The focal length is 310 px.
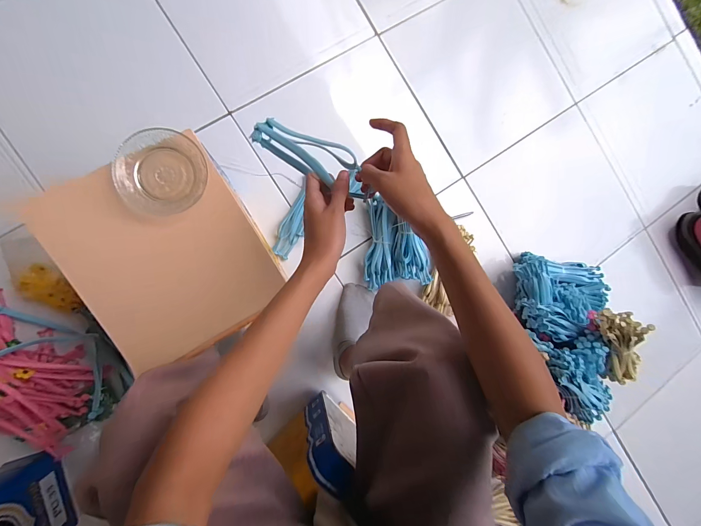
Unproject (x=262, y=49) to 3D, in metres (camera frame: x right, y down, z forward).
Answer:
(-0.202, -0.489, 0.717)

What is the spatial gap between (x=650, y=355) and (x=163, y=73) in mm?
1648

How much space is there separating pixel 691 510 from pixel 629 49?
5.151 ft

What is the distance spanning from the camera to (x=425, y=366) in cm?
33.5

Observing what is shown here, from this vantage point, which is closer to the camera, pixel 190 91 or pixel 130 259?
pixel 130 259

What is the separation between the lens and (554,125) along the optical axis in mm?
1005

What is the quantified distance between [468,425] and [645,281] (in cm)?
94.9

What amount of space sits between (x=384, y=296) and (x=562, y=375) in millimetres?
374

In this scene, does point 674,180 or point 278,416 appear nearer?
point 278,416

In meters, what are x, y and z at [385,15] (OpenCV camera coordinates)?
(0.084, -0.592, 0.749)

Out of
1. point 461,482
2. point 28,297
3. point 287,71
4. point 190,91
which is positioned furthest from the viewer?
point 190,91

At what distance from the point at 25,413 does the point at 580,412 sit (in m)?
1.049

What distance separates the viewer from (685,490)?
1117 millimetres

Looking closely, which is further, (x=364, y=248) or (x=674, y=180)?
(x=674, y=180)

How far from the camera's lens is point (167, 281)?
1.484 ft

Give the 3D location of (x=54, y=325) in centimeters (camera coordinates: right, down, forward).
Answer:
(-58.1, 12.3, 61.4)

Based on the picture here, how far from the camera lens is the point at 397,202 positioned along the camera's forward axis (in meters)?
0.303

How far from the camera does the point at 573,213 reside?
1009 mm

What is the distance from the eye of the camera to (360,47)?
0.720 meters

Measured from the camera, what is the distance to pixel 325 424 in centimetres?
54.3

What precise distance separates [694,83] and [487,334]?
1140 mm

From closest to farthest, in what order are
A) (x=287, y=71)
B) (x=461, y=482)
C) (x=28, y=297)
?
(x=461, y=482), (x=28, y=297), (x=287, y=71)

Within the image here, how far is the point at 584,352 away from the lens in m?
0.617
